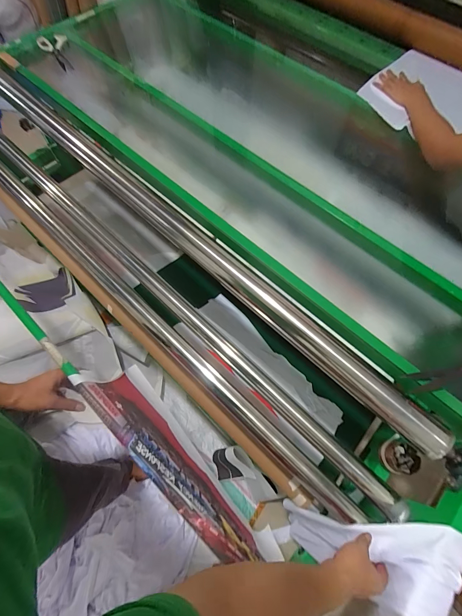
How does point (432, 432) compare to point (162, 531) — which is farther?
point (162, 531)

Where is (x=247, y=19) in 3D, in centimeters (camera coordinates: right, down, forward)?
(7.1, -128.6, 132.4)

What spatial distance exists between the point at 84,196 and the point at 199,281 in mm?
720

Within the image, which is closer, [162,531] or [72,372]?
[72,372]

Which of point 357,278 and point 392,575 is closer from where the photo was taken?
point 392,575

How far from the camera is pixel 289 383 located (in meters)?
1.11

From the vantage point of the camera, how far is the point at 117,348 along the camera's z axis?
131.4 cm

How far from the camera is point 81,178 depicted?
143.8cm

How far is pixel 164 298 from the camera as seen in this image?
0.80m

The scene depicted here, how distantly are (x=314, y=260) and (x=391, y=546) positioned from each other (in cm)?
83.3

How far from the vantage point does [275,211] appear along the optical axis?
102.2 cm

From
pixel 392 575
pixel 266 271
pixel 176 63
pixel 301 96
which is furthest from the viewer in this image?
pixel 176 63

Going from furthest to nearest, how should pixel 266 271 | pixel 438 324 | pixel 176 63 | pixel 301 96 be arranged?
1. pixel 176 63
2. pixel 301 96
3. pixel 438 324
4. pixel 266 271

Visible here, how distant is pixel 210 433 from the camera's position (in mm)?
1290

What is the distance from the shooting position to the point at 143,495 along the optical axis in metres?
1.12

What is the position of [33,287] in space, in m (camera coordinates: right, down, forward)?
(-0.968, -0.099, 1.461)

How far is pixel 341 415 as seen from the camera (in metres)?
1.04

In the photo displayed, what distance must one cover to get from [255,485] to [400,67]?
65.52 inches

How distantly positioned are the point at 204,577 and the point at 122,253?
28.59 inches

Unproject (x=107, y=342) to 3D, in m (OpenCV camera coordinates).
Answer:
(-0.543, 0.152, 1.314)

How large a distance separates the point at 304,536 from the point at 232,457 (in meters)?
0.38

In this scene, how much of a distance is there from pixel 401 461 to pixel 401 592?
0.38 metres

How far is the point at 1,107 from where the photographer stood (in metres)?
1.82
